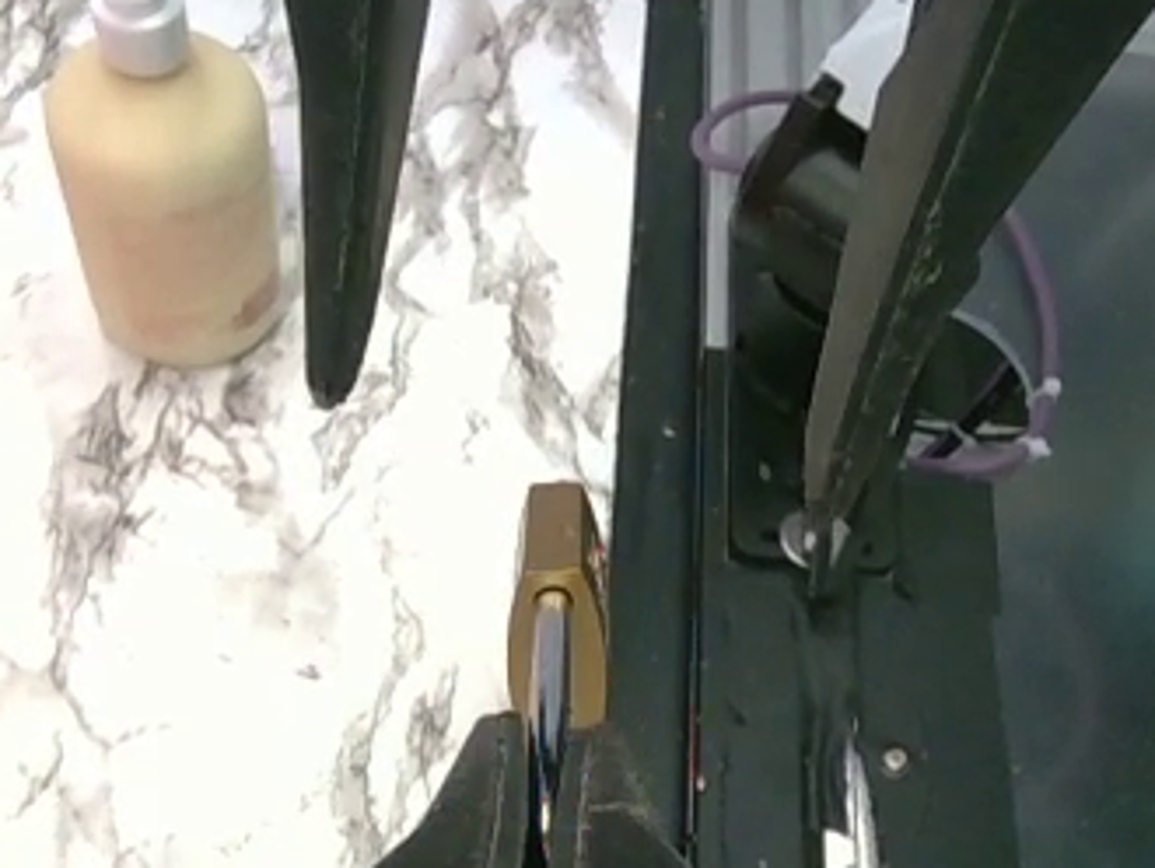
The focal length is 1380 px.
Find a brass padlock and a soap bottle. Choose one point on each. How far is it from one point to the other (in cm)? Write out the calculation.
Brass padlock: at (561, 554), depth ≈ 17.0 cm
Soap bottle: at (159, 127), depth ≈ 46.7 cm
Gap across the image ≈ 21.3 cm
Depth gap = 46.7 - 17.0 = 29.7 cm
Distance = sqrt(gap across the image^2 + depth gap^2) = sqrt(21.3^2 + 29.7^2) = 36.5 cm
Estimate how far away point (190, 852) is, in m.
0.47
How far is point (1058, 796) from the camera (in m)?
0.53
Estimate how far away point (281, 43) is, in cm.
67.4
